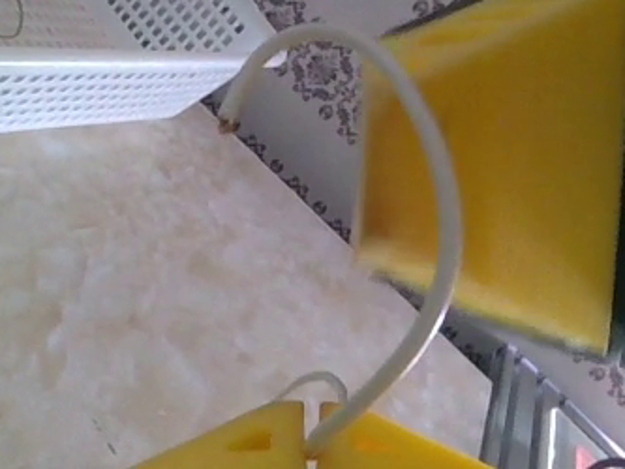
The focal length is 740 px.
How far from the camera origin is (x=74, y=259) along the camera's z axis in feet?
1.430

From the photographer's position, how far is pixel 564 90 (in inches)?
3.86

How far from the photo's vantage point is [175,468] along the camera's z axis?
0.252 ft

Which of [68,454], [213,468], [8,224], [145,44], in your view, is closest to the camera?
[213,468]

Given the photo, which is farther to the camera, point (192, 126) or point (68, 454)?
point (192, 126)

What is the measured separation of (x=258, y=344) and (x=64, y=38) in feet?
0.919

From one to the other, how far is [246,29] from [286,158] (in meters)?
0.178

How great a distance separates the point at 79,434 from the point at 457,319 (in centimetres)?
43.3

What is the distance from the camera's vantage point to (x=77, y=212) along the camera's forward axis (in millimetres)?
462

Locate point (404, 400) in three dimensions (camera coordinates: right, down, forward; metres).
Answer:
(0.068, 0.123, 0.561)

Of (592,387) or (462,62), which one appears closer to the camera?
(462,62)

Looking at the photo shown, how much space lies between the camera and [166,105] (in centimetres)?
54.2

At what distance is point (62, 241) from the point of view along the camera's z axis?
440 millimetres

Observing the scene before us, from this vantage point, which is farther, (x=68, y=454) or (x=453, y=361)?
(x=453, y=361)

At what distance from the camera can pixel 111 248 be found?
0.462 metres

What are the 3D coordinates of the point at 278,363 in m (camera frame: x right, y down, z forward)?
(-0.022, 0.084, 0.497)

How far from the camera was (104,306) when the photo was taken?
429 millimetres

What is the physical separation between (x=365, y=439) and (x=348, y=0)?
613mm

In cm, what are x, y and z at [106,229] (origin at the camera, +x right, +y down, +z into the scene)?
(-13.1, -0.3, 47.0)

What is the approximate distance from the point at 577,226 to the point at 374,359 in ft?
1.554

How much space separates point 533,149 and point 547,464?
0.597m

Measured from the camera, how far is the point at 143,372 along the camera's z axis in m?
0.418

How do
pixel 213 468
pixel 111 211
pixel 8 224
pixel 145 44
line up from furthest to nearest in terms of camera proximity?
pixel 145 44 > pixel 111 211 > pixel 8 224 > pixel 213 468
